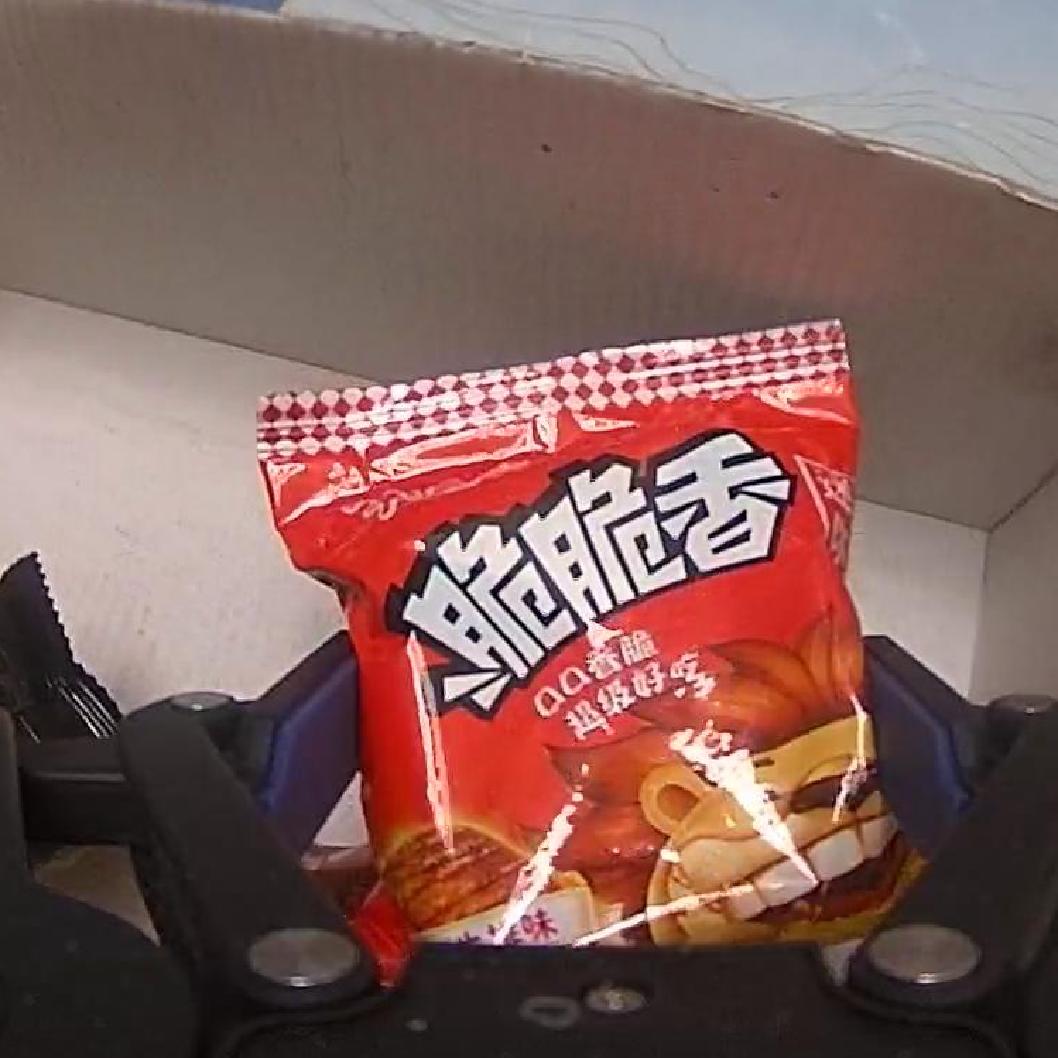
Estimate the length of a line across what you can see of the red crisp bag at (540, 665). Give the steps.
Physical size: about 6.3 cm
Opposite edges: (361, 688), (857, 626)
Size in pixels = sqrt((857 - 361)^2 + (688 - 626)^2) = 500 px
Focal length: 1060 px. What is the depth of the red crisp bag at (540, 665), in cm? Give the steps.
Depth = focal length * physical size / size in pixels = 1060 * 6.3 / 500 = 13.4 cm
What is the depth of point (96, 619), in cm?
21.4
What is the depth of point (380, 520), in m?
0.136
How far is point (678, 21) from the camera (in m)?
0.313
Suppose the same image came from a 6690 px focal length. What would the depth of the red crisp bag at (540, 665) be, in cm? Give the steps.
Depth = focal length * physical size / size in pixels = 6690 * 6.3 / 500 = 84.3 cm
